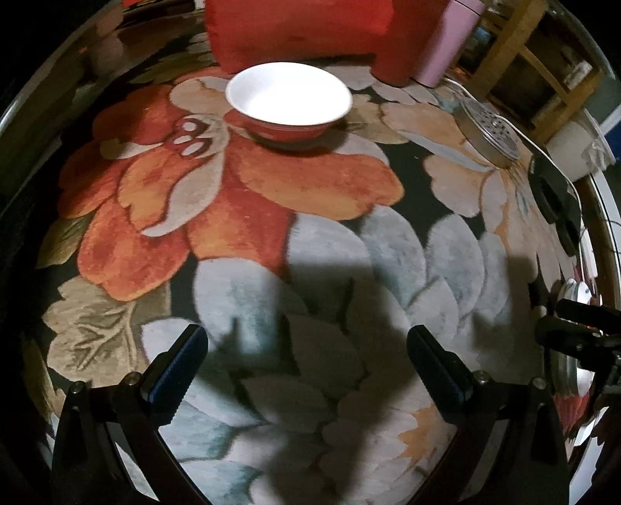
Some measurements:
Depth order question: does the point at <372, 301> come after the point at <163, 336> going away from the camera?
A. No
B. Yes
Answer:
B.
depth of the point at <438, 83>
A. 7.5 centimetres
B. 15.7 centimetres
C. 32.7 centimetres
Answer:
C.
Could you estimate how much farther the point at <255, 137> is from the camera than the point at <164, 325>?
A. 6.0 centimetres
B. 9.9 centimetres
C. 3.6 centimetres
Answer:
A.
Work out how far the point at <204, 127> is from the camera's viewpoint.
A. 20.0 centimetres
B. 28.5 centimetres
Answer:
A.
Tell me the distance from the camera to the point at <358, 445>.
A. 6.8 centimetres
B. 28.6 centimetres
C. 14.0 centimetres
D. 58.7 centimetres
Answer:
C.
